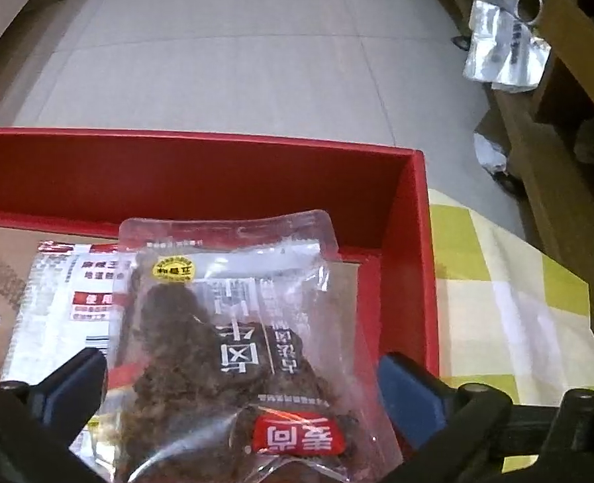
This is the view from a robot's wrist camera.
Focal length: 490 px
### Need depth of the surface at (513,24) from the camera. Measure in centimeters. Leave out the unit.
61.6

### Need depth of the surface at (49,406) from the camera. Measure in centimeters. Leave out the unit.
9.0

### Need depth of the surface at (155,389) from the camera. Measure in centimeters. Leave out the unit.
13.5

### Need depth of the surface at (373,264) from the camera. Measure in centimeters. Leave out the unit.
24.9

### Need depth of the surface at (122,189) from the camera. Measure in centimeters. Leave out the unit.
23.5

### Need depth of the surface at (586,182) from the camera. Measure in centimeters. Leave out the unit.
51.0

